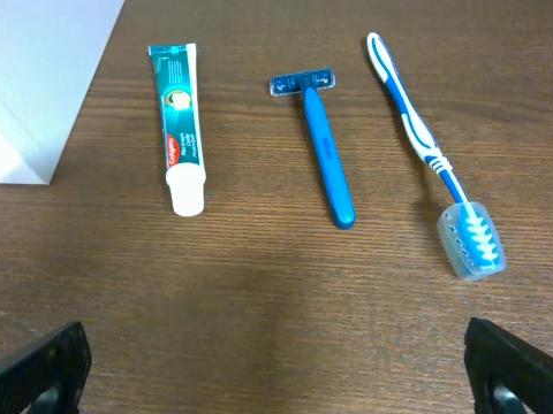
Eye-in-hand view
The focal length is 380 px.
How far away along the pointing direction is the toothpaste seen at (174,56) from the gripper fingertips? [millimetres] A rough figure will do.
211 millimeters
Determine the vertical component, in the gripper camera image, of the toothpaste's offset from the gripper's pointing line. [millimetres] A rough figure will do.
Up by 58 millimeters
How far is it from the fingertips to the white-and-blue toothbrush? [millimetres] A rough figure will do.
125 millimeters
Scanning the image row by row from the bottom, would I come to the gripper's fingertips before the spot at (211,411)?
No
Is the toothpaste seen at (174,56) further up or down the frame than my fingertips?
Up
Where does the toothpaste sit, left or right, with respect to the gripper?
Left
